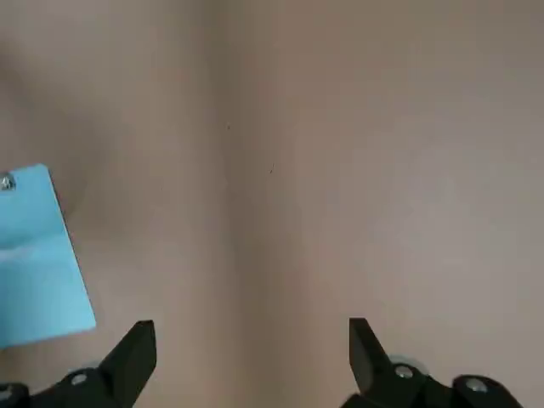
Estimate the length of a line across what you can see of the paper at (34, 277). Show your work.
Actual size ≈ 30.6 cm
Edge pixels: (11, 171), (48, 337)
Size in the image = sqrt((48 - 11)^2 + (337 - 171)^2) = 170 px
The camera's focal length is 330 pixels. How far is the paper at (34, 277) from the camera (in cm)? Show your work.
Depth = focal length * actual size / size in the image = 330 * 30.6 / 170 = 59.4 cm
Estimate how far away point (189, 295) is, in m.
0.588
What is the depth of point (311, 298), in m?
0.585
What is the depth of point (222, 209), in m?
0.567
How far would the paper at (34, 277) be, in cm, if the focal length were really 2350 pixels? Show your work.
Depth = focal length * actual size / size in the image = 2350 * 30.6 / 170 = 423.0 cm
